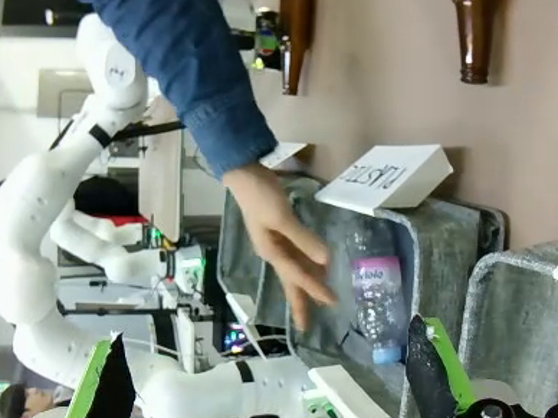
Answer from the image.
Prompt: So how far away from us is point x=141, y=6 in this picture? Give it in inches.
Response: 18.0in

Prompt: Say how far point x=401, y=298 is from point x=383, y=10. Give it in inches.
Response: 14.0in

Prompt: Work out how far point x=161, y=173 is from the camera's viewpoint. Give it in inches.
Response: 87.7in

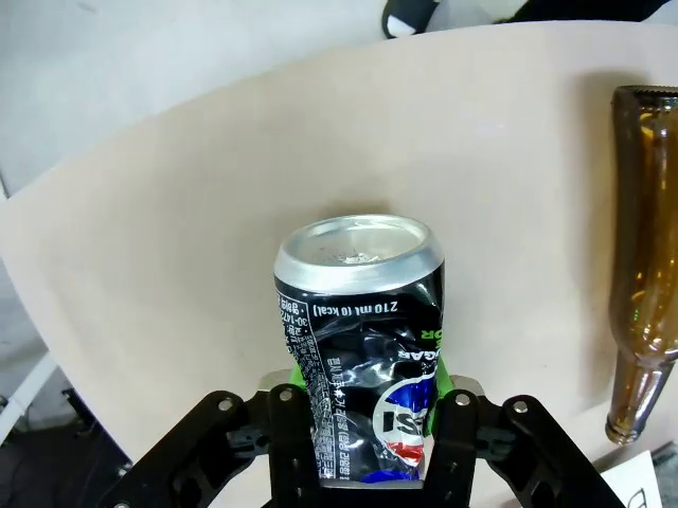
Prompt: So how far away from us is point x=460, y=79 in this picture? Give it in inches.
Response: 4.7in

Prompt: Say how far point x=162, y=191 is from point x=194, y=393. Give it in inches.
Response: 3.4in

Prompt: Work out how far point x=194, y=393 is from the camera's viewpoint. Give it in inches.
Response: 5.9in

